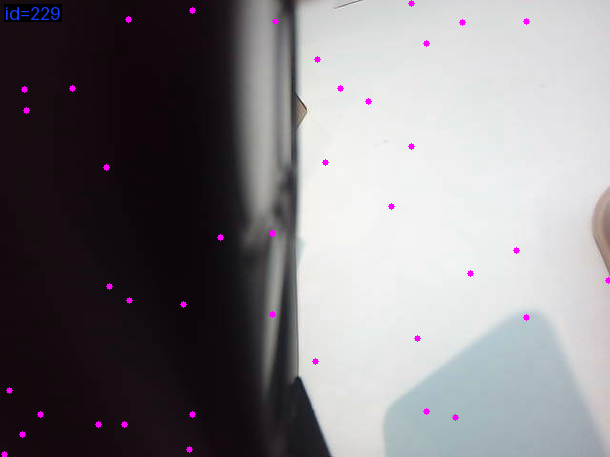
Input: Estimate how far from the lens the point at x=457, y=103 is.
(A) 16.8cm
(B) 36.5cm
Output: B
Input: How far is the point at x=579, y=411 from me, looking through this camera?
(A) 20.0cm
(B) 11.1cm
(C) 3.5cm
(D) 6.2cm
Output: A
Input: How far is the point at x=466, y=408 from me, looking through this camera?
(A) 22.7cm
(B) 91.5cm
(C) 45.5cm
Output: A
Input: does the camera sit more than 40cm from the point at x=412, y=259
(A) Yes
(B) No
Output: B
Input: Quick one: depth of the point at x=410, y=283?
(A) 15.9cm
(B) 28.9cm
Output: B
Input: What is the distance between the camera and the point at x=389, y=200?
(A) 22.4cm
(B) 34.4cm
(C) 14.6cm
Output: B
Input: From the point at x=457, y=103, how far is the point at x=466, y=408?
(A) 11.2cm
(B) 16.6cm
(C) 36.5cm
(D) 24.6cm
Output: D
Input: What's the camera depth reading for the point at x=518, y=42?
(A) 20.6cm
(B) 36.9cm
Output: B
